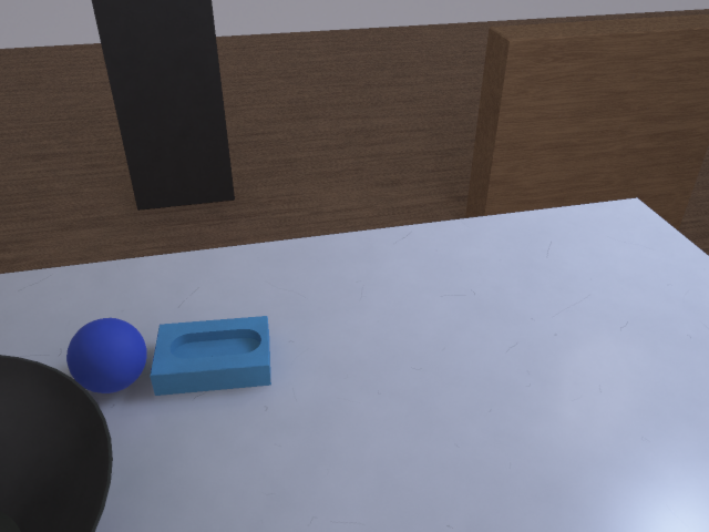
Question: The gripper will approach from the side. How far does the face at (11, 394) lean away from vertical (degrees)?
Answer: about 37°

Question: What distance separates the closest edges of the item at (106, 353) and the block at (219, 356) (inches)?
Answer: about 0.2 inches

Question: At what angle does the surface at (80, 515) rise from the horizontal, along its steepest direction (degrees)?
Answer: about 48°

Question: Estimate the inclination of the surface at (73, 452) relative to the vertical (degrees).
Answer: about 41°

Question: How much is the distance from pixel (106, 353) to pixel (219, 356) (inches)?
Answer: about 3.2 inches

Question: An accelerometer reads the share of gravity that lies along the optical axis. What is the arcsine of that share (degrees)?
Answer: about 35°

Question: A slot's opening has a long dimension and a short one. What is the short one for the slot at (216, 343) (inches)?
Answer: about 1.2 inches

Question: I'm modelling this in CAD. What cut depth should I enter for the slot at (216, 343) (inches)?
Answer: about 0.4 inches

